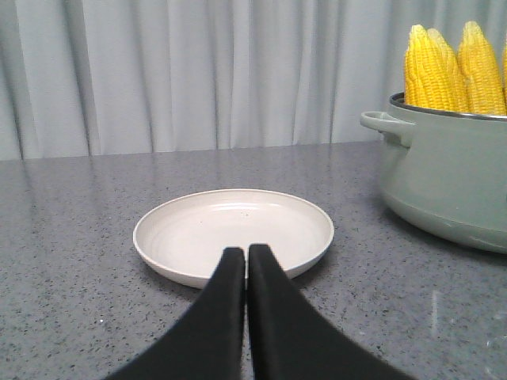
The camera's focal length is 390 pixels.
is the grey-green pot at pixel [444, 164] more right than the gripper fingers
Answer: Yes
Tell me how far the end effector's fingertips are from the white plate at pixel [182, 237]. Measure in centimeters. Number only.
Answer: 30.2
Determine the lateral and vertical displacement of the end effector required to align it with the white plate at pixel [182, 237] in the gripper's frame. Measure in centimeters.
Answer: 6.0 to the left, then 14.3 down
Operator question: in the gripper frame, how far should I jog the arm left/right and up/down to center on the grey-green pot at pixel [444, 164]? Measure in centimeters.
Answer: 18.9 to the right, then 5.4 down
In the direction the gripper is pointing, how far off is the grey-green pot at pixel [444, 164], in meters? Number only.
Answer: 0.239
